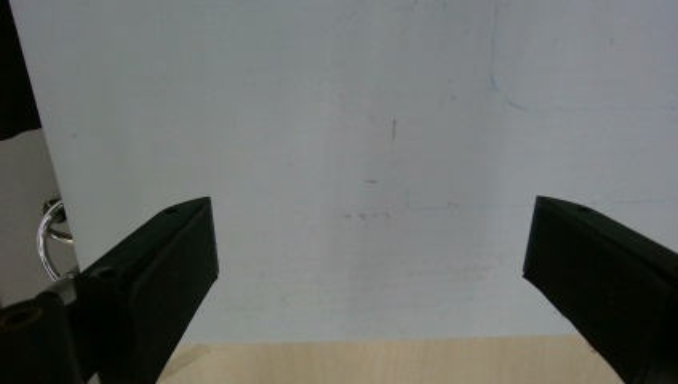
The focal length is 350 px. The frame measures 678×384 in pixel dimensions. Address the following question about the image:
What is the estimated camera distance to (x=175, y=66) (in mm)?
222

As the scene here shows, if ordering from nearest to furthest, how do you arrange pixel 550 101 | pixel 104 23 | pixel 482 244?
pixel 104 23 → pixel 550 101 → pixel 482 244

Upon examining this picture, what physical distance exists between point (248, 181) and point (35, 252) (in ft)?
3.425

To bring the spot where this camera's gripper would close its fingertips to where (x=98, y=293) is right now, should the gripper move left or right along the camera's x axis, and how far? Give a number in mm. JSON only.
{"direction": "left", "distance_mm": 48}

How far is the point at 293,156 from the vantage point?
24.4 centimetres

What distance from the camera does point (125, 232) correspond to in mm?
258

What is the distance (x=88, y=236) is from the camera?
0.257 m

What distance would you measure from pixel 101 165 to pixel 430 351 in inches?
12.52

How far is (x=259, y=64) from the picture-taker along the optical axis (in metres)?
0.223

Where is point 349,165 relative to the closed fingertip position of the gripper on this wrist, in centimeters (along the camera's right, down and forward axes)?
(-0.1, -2.5, 13.5)

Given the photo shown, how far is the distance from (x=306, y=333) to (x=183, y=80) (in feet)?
0.711

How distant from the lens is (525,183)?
25.9 centimetres

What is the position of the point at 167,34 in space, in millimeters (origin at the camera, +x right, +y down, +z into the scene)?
(-107, -98, 216)

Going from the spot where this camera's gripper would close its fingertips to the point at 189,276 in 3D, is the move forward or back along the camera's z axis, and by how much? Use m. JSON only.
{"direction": "back", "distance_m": 0.032}

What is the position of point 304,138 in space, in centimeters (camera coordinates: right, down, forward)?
(-2.3, -3.7, 24.0)

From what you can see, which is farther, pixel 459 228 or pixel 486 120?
pixel 459 228

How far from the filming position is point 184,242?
3.05 inches

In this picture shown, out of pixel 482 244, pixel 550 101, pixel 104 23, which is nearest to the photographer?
pixel 104 23

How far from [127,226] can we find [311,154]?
147 mm

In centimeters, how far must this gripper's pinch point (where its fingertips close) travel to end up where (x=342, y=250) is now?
16.2

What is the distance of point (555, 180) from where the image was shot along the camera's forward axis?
0.850 feet

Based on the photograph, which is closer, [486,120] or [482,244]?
[486,120]

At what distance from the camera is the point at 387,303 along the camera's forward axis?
28.7 cm

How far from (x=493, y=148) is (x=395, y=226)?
90 mm

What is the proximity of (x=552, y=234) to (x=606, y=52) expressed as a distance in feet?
0.714

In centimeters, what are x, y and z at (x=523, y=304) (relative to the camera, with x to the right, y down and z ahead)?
(15.8, 9.6, 29.4)

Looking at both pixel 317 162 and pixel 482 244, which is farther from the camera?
pixel 482 244
